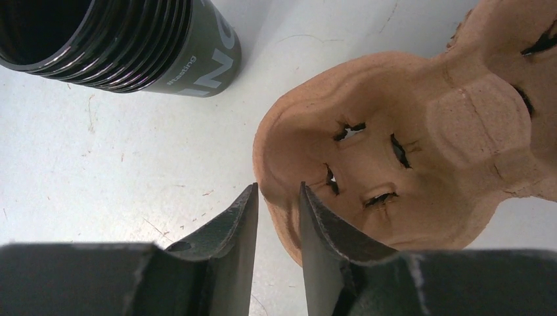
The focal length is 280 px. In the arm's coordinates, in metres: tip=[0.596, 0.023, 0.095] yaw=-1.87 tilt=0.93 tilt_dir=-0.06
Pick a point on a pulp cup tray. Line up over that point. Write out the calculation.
Pulp cup tray: at (394, 151)
Spot straight below the gripper: (279, 189)
Gap right in the picture: about 0.061 m
Gap up in the picture: about 0.021 m
Picture right, in the arm's axes = (cos(yaw), sin(yaw)) = (cos(-1.87), sin(-1.87)) = (-0.295, -0.956)
Picture up, in the arm's axes = (-sin(yaw), cos(yaw)) = (0.956, -0.295)
Move = gap right * picture right + gap up * picture up = 0.061 * (-0.295, -0.956) + 0.021 * (0.956, -0.295) = (0.002, -0.065) m
New position = tip + move = (0.596, 0.023) + (0.002, -0.065) = (0.598, -0.042) m
Distance to move = sqrt(0.002^2 + (-0.065)^2) = 0.065 m
Lined up before the move (within 0.02 m)? 0.065 >= 0.02, so no
